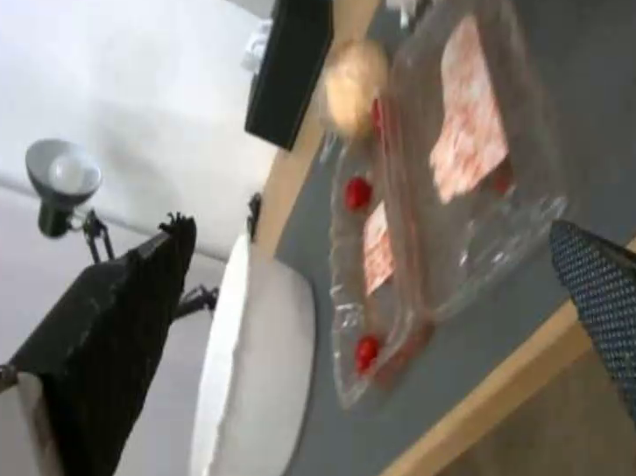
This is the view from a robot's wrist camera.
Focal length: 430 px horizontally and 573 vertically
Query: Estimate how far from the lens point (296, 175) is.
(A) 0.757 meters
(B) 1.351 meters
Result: (A) 0.757 meters
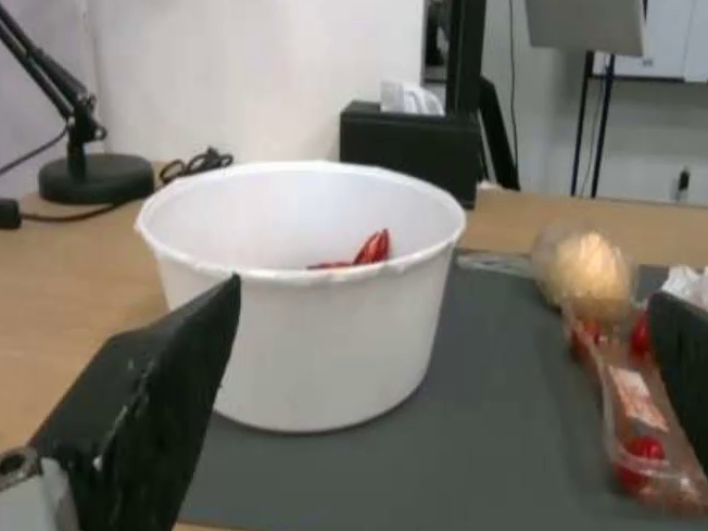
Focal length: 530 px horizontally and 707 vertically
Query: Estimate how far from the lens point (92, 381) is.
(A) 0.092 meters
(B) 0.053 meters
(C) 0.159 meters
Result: (A) 0.092 meters
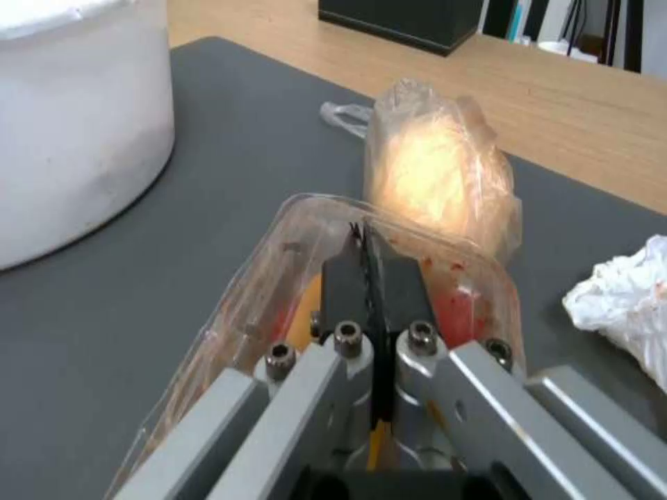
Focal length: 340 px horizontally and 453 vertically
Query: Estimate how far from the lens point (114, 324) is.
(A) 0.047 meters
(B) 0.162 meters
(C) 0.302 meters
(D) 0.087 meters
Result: (B) 0.162 meters
